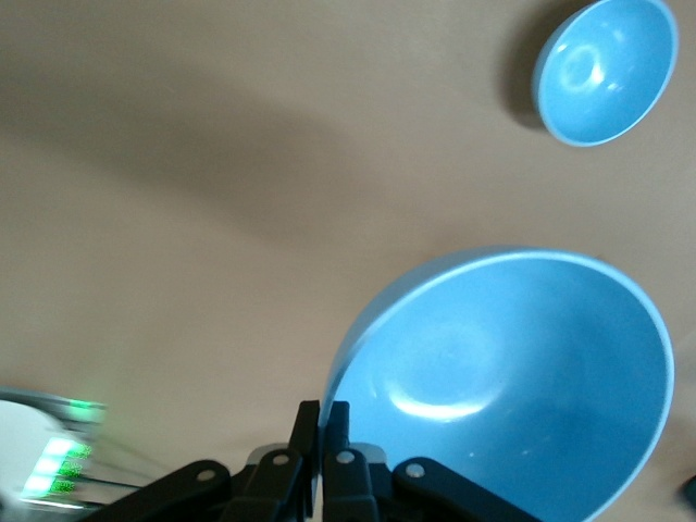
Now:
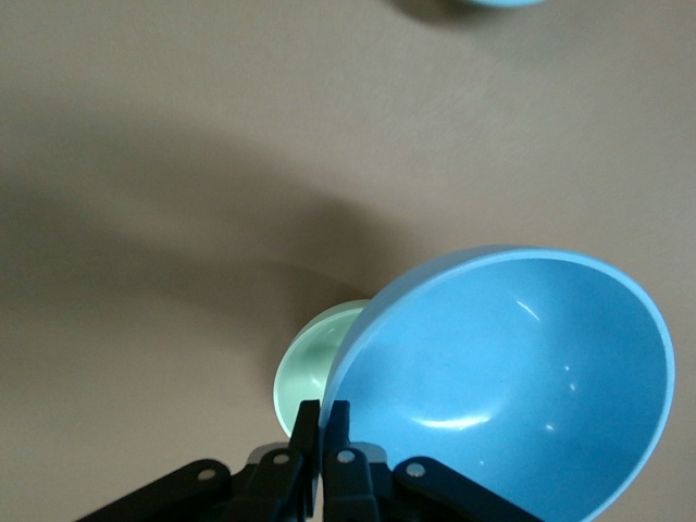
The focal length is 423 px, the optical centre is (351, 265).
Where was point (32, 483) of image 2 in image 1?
[251, 367]
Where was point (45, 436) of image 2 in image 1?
[265, 342]
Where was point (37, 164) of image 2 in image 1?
[299, 196]
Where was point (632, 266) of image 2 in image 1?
[611, 258]
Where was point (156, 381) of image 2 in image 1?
[335, 313]
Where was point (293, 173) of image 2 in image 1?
[438, 205]
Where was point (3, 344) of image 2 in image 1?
[255, 291]
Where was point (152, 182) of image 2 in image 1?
[360, 207]
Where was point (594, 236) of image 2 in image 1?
[594, 242]
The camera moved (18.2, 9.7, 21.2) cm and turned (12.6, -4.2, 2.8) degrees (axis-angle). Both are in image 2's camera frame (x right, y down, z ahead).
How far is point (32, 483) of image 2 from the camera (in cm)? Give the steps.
In image 1: (251, 367)
Lens distortion: small
With the camera's turn undone = (251, 367) rotated by (-12.6, 4.2, -2.8) degrees = (284, 475)
Shift in x = 284 - 32 = 252 px
Pixels from centre = 284 - 351 = -67 px
Depth = (focal length * move right - pixels from centre * move ahead) / shift = (423 * 18.2 - (-67) * 21.2) / 252 = (7698.6 - (-1420.4)) / 252 = 9119 / 252 = 36.2 cm
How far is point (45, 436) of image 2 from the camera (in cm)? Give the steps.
In image 1: (265, 342)
Lens distortion: small
With the camera's turn undone = (265, 342) rotated by (-12.6, 4.2, -2.8) degrees = (299, 446)
Shift in x = 299 - 45 = 254 px
Pixels from centre = 299 - 351 = -52 px
Depth = (focal length * move right - pixels from centre * move ahead) / shift = (423 * 18.2 - (-52) * 21.2) / 254 = (7698.6 - (-1102.4)) / 254 = 8801 / 254 = 34.6 cm
